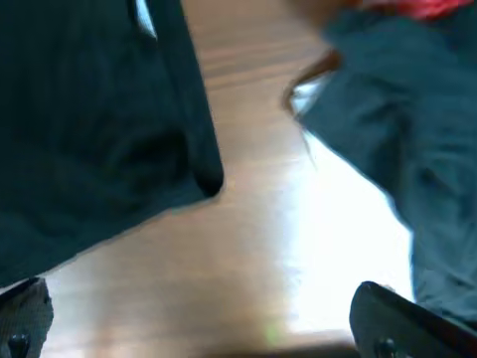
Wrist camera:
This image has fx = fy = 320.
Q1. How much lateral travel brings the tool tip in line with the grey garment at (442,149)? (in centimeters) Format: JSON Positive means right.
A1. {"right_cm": 17.2}

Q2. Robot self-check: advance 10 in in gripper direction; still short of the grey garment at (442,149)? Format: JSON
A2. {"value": false}

